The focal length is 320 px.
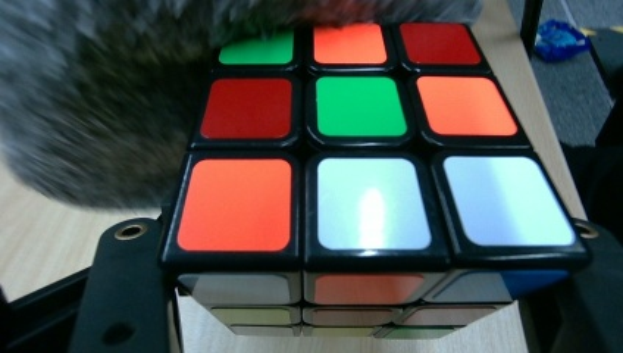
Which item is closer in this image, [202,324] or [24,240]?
[202,324]

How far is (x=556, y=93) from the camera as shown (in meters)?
1.142

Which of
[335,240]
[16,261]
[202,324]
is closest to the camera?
[335,240]

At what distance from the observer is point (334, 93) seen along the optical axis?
2.80 inches

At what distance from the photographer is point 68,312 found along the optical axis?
2.52 inches

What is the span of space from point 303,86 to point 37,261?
0.710 feet

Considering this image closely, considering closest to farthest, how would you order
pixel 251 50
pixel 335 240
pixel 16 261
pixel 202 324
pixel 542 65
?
pixel 335 240
pixel 251 50
pixel 202 324
pixel 16 261
pixel 542 65

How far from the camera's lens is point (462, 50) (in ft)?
0.257

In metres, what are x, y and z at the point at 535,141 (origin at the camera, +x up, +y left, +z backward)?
(0.021, -0.142, -0.199)

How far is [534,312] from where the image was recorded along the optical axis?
65 millimetres

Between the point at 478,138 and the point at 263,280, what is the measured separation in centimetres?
5.0

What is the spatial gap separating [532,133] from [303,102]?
7.67 inches

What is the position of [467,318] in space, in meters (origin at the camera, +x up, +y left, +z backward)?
(-0.036, -0.040, -0.080)

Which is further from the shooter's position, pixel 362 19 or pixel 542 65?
pixel 542 65

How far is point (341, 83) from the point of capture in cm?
7.2

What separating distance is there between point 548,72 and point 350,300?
1507 mm

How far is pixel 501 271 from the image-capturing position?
0.169ft

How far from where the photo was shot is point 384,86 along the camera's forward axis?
0.238 ft

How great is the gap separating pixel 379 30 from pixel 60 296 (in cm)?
9.5

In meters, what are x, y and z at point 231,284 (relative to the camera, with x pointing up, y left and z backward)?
(-0.019, 0.014, -0.057)

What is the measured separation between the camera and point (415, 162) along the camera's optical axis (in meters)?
0.062
